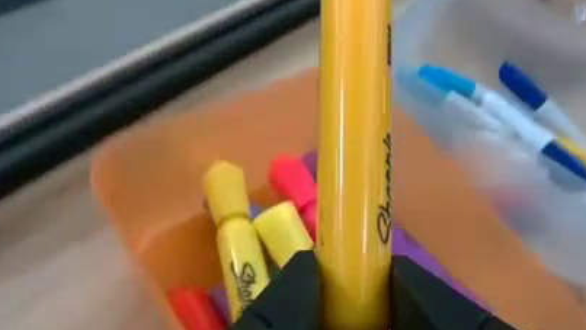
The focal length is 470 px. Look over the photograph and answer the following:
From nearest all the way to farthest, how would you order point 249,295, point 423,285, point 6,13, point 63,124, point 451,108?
point 423,285 < point 249,295 < point 63,124 < point 451,108 < point 6,13

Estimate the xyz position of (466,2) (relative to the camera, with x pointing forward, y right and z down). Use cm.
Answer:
(34.7, 12.8, -12.0)

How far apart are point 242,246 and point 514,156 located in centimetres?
18.8

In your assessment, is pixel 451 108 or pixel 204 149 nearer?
pixel 204 149

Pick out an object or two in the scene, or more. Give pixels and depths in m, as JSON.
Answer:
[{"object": "yellow marker", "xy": [355, 117], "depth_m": 0.099}, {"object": "orange bin", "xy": [144, 196], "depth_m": 0.205}]

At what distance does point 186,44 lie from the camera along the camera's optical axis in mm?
274

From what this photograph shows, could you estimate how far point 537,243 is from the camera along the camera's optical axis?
10.18 inches

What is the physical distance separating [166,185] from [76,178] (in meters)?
0.049

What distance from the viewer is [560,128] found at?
0.303 m

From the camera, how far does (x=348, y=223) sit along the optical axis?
0.310ft

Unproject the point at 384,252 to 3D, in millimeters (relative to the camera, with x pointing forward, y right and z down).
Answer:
(95, 19, 18)

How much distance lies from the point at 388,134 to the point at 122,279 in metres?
0.148

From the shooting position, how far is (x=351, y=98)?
10.0cm

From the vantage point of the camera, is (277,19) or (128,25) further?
(128,25)

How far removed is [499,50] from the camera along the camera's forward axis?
1.096 ft

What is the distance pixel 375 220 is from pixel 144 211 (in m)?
0.142

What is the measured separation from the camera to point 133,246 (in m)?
0.208

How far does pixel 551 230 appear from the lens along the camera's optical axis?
26.2 cm
